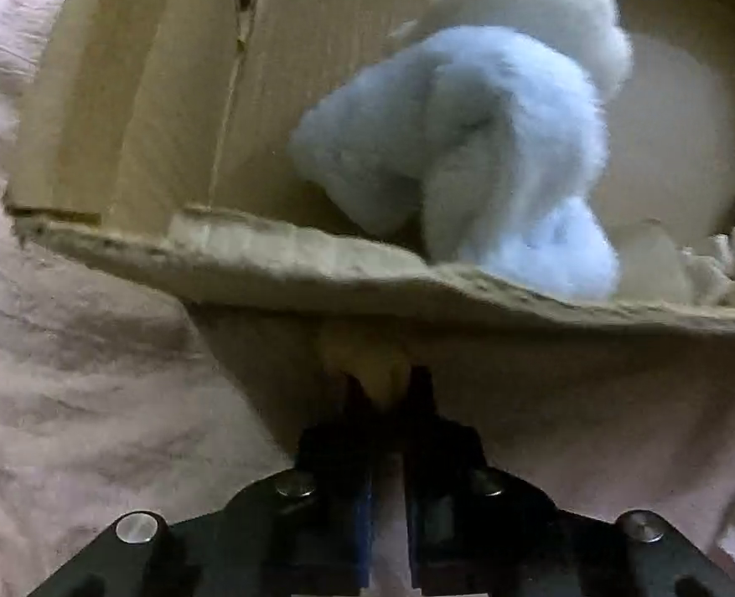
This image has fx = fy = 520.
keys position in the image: keys not found
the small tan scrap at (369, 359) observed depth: 11.9 cm
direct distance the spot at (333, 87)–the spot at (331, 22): 2.6 cm
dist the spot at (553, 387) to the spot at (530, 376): 0.8 cm
